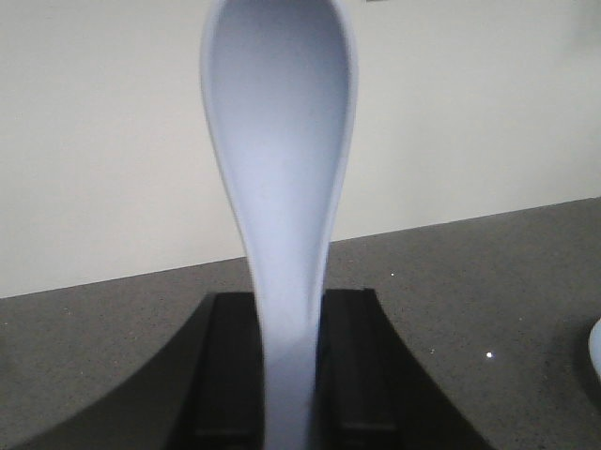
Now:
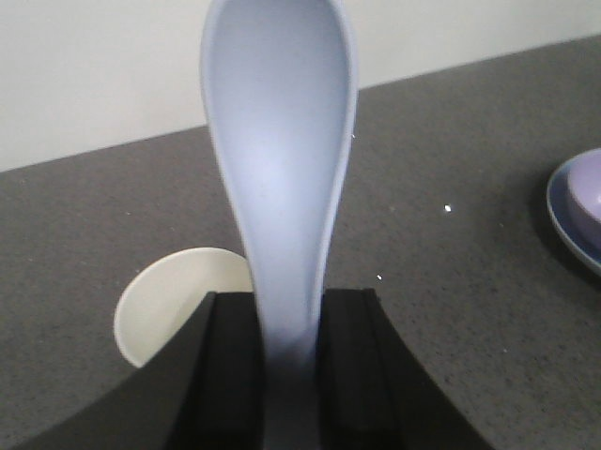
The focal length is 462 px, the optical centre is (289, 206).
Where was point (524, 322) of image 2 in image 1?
out of view
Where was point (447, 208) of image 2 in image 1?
[489, 355]
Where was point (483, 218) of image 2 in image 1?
[526, 368]
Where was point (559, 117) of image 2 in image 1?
[596, 271]
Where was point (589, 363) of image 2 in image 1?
out of view
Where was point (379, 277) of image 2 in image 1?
hidden
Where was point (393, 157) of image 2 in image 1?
[432, 299]
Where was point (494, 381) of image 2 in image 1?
out of view
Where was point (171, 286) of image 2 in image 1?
hidden
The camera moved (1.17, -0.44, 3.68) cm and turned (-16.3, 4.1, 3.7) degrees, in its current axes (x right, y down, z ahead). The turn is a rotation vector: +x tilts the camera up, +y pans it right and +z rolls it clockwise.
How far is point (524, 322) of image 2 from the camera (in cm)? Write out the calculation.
Match in image 1: out of view, so can't triangulate
Depth by eye ~ 38.7 cm
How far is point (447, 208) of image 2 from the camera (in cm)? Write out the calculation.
Match in image 1: (489, 355)
Lens distortion: small
With the camera's turn undone = (489, 355) rotated by (16.3, -4.1, -3.7) degrees = (447, 206)
Disparity in y = 206 - 208 = -2 px, too small to triangulate
Depth by eye ~ 49.3 cm
